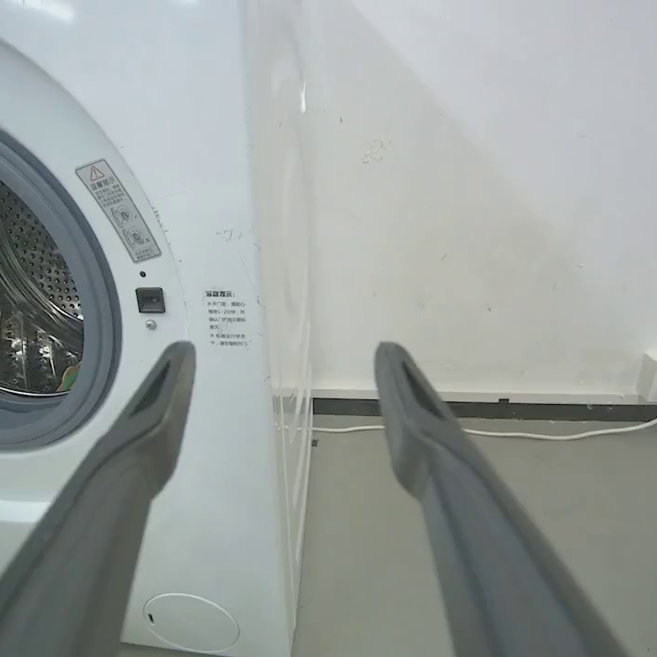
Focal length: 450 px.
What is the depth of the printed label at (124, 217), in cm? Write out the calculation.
True size ≈ 8.1 cm
Opposite edges: (90, 164), (151, 258)
Size in the image = √((151 - 90)² + (258 - 164)²) = 112 px
Depth = focal length · true size / size in the image = 450 · 8.1 / 112 = 32.5 cm
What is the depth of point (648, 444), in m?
0.837
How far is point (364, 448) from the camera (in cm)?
90.8
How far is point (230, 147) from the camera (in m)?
0.298
